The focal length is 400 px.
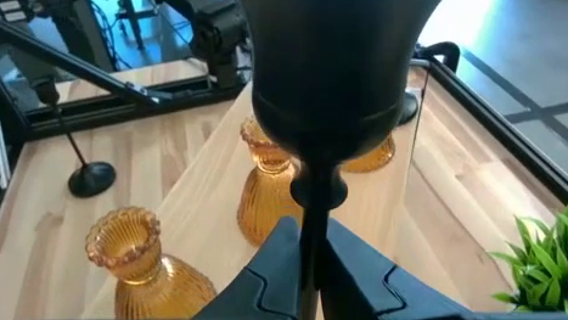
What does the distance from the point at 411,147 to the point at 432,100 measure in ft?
1.111

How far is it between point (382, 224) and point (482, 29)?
2846 mm

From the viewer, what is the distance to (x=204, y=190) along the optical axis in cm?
34.9

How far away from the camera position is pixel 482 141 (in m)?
0.590

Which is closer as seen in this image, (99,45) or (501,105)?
(99,45)

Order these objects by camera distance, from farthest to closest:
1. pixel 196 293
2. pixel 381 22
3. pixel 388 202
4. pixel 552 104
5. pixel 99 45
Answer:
pixel 552 104
pixel 99 45
pixel 388 202
pixel 196 293
pixel 381 22

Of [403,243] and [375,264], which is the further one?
[403,243]

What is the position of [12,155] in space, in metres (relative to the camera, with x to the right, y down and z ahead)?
(-0.444, -0.008, 0.637)

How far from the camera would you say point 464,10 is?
9.647 feet

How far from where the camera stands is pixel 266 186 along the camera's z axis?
0.287 meters

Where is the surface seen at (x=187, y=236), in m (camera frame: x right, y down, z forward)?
(-0.076, 0.061, 0.312)

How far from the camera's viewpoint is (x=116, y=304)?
236 millimetres

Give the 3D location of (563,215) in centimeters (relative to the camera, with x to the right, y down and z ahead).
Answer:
(21.8, 4.4, 31.1)

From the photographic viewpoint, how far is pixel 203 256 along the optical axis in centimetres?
29.7

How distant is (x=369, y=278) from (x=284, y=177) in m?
0.216

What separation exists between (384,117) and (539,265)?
11.77 inches

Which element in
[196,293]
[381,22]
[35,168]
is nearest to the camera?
[381,22]

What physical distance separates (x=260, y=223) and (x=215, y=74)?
44.4 centimetres

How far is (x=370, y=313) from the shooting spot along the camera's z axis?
64 mm

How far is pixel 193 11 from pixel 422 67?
42.4cm

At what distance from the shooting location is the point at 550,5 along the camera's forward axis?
2.887 metres

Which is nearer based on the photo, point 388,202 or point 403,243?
point 388,202

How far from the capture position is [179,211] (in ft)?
1.091
